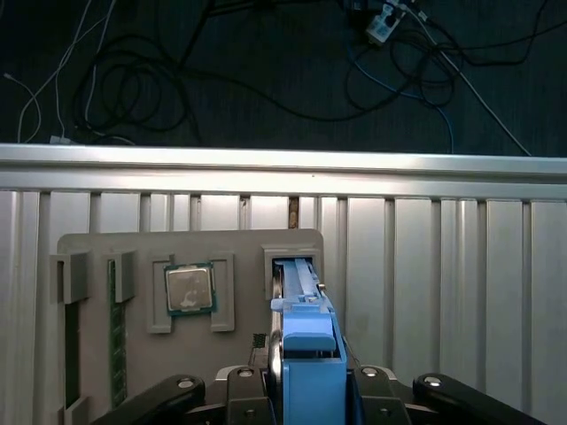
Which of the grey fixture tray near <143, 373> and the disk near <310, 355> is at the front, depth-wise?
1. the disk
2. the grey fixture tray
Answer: 1
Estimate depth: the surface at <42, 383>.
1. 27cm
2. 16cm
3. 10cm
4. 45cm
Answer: 1
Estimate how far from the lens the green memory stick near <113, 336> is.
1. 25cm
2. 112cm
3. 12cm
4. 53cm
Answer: 1
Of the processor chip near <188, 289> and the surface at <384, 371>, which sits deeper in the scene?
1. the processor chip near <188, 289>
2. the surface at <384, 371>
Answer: 1
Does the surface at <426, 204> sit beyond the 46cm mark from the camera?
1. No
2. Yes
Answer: 1
